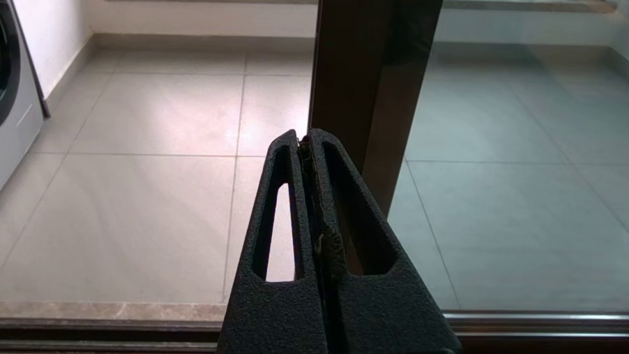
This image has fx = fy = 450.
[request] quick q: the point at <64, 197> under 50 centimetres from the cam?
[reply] No.
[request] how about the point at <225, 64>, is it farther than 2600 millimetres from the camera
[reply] No.
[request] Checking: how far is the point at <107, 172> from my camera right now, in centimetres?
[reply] 129.4 centimetres.
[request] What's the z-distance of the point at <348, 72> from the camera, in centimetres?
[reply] 57.9 centimetres.
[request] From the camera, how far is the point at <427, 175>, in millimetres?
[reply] 1415 millimetres.
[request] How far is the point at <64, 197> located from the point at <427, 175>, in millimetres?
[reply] 1074 millimetres.
